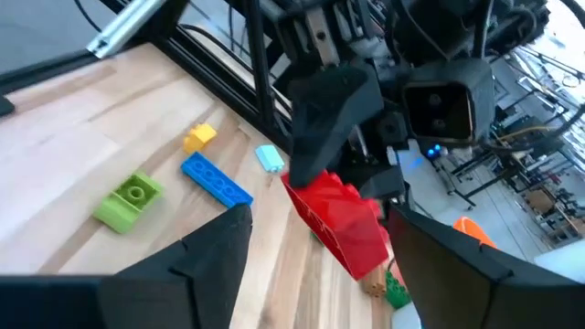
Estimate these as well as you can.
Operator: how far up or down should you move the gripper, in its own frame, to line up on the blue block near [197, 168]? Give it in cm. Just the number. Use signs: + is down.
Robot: 7
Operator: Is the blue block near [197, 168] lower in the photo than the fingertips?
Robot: no
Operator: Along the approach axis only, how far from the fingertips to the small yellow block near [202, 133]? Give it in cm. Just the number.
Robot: 26
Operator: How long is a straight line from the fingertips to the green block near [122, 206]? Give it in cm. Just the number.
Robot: 22
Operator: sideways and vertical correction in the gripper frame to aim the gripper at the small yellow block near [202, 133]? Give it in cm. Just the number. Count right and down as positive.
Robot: (-12, 4)
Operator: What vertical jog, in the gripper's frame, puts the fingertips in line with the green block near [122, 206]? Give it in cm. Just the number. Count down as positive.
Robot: 7
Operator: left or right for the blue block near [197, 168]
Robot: left
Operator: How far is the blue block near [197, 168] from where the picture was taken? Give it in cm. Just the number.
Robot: 36
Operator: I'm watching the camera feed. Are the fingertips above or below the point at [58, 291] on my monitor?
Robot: above
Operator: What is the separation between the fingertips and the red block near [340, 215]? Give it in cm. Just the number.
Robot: 2
